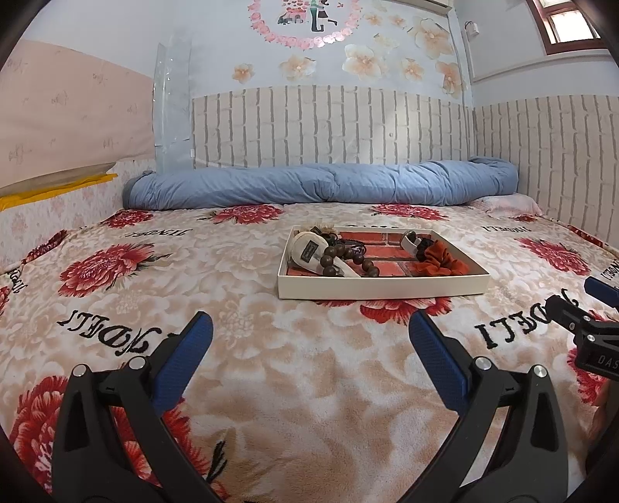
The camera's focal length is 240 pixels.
estimated depth of point x=133, y=328 (millimetres) = 228
depth reading for point x=436, y=274 (millimetres) = 321
nearer of point x=364, y=44 and point x=376, y=399 = point x=376, y=399
point x=379, y=209-to-point x=252, y=89 depth gap (millimetres) = 284
point x=384, y=302 depth (from camera) (millimetres) = 305
point x=384, y=302 → point x=379, y=209 length (millimetres) = 612
